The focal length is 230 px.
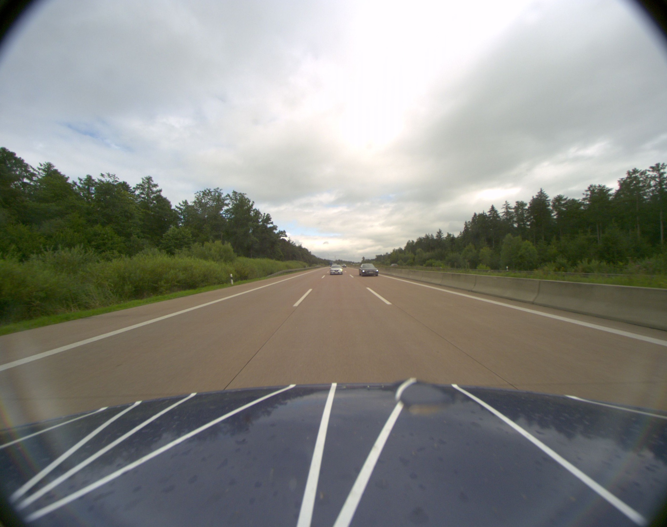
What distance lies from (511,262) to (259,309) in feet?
214

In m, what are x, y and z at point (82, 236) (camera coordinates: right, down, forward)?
(-42.32, -4.99, 39.27)

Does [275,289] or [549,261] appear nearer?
[275,289]

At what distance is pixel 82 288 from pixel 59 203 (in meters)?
56.1

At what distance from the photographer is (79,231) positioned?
3925cm

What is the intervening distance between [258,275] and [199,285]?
1287 centimetres

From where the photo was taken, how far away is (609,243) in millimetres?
38237

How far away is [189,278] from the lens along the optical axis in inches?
754

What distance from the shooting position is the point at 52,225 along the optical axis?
37.4 metres

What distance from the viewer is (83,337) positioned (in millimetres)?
5954

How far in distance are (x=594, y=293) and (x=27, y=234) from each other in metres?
55.8

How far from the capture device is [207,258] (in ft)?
98.9

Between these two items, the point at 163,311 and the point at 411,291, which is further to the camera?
the point at 411,291

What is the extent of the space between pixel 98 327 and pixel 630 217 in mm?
103353

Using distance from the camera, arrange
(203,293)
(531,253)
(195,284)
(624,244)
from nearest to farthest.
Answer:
1. (203,293)
2. (195,284)
3. (624,244)
4. (531,253)

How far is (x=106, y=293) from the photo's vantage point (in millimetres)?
13971

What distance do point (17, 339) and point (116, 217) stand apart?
63943 mm

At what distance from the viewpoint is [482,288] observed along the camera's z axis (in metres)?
10.7

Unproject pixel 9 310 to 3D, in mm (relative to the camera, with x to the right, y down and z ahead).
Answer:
(-12915, 1762, 9312)

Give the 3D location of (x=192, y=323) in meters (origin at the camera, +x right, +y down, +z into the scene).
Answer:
(-4.34, 1.75, 7.12)

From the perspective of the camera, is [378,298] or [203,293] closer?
[378,298]

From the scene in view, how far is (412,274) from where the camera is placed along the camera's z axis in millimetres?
20659

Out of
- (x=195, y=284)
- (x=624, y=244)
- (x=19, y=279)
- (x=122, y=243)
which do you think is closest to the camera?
(x=19, y=279)
